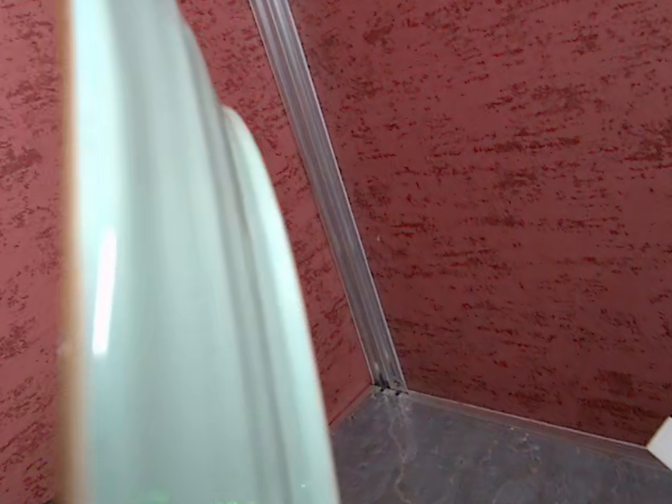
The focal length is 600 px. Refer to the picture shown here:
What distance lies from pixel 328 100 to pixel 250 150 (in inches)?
28.20

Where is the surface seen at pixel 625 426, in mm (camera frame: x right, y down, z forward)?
(327, 188, 718)

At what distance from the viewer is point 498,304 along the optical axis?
76.0 cm

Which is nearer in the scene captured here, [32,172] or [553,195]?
[32,172]

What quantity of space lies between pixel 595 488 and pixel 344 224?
1.401 ft

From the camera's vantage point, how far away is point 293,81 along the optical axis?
0.80 meters

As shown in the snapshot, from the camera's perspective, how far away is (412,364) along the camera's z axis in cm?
91.5

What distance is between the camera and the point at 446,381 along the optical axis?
88.5cm

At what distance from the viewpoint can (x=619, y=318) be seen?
0.66 meters

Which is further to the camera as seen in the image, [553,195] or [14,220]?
[553,195]

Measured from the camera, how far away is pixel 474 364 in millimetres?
830

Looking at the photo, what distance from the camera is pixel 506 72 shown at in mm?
623

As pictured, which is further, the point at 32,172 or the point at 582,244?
the point at 582,244

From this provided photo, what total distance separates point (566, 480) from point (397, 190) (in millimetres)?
363

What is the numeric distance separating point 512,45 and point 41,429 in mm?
583

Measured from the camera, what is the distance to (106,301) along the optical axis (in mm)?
67

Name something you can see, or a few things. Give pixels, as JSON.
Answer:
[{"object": "pale green plate", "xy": [201, 377]}]

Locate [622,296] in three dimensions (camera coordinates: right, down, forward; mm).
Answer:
(292, 44, 650)
